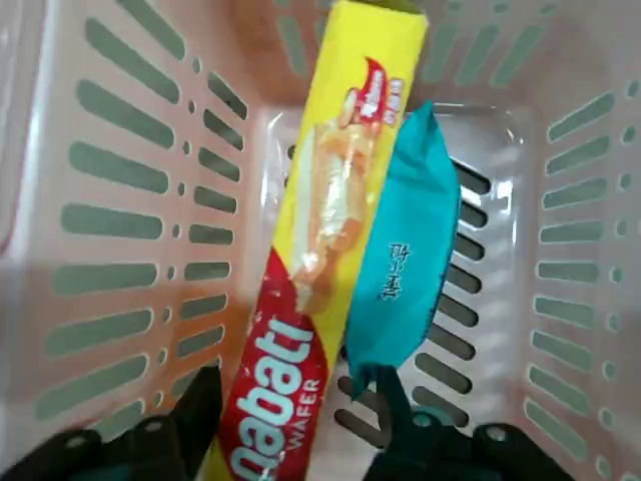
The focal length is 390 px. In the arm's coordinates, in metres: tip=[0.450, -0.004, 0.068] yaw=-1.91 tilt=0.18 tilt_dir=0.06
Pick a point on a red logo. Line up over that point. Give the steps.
Red logo: at (290, 351)
Spot straight below the gripper: (300, 378)
Error right in the image ≈ 0.002 m
Error up in the image ≈ 0.020 m
Image right, in the arm's axes = (cos(yaw), sin(yaw)) = (cos(-1.91), sin(-1.91)) = (-0.333, -0.943)
Image up, in the arm's axes = (-sin(yaw), cos(yaw)) = (0.943, -0.333)
Move = error right × image right + error up × image up = 0.002 × (-0.333, -0.943) + 0.020 × (0.943, -0.333) = (0.018, -0.009) m
Target = tip + move = (0.450, -0.004) + (0.018, -0.009) = (0.468, -0.013) m
Length of the move = √(0.018² + (-0.009)²) = 0.02012 m
Lined up already (within 0.02 m)? 0.02012 ≥ 0.02, so no
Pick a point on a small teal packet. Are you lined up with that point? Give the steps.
Small teal packet: at (406, 242)
Spot straight below the gripper: (300, 378)
Error right in the image ≈ 0.044 m
Error up in the image ≈ 0.055 m
Image right, in the arm's axes = (cos(yaw), sin(yaw)) = (cos(-1.91), sin(-1.91)) = (-0.333, -0.943)
Image up, in the arm's axes = (-sin(yaw), cos(yaw)) = (0.943, -0.333)
Move = error right × image right + error up × image up = 0.044 × (-0.333, -0.943) + 0.055 × (0.943, -0.333) = (0.037, -0.060) m
Target = tip + move = (0.450, -0.004) + (0.037, -0.060) = (0.487, -0.064) m
Length of the move = √(0.037² + (-0.060)²) = 0.070 m
Lined up (within 0.02 m)? 0.070 ≥ 0.02, so no
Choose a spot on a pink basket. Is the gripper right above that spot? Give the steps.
Pink basket: at (131, 200)
Spot straight below the gripper: (300, 378)
Error right in the image ≈ -0.048 m
Error up in the image ≈ 0.066 m
Image right, in the arm's axes = (cos(yaw), sin(yaw)) = (cos(-1.91), sin(-1.91)) = (-0.333, -0.943)
Image up, in the arm's axes = (-sin(yaw), cos(yaw)) = (0.943, -0.333)
Move = error right × image right + error up × image up = -0.048 × (-0.333, -0.943) + 0.066 × (0.943, -0.333) = (0.078, 0.023) m
Target = tip + move = (0.450, -0.004) + (0.078, 0.023) = (0.528, 0.019) m
Length of the move = √(0.078² + 0.023²) = 0.081 m
Lined up (within 0.02 m)? 0.081 ≥ 0.02, so no
